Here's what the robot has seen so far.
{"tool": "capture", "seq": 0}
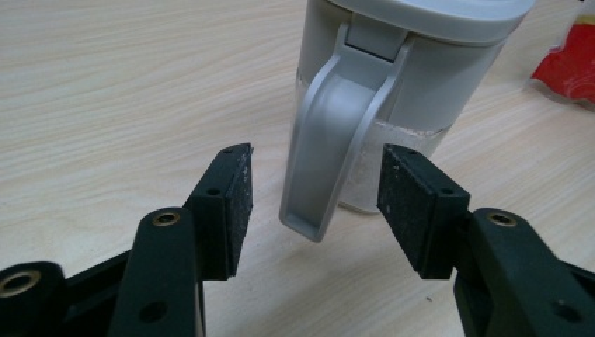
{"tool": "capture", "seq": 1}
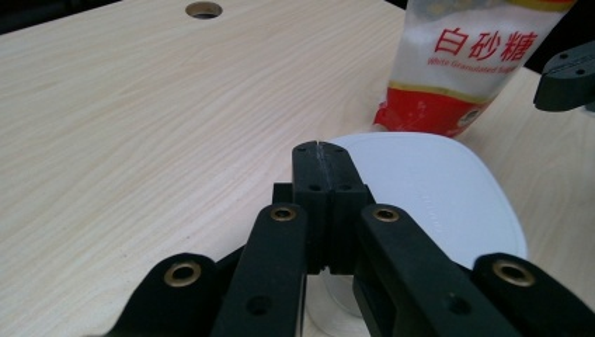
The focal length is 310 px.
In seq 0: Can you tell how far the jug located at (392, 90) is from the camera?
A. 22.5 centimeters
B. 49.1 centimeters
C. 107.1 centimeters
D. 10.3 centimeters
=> D. 10.3 centimeters
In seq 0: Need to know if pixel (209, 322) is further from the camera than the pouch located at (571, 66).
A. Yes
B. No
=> B. No
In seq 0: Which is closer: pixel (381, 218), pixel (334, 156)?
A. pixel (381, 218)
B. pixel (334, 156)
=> B. pixel (334, 156)
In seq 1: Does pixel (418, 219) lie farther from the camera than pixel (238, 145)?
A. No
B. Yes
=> A. No
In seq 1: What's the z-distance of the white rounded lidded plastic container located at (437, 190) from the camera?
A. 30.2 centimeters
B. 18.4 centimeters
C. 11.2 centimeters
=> C. 11.2 centimeters
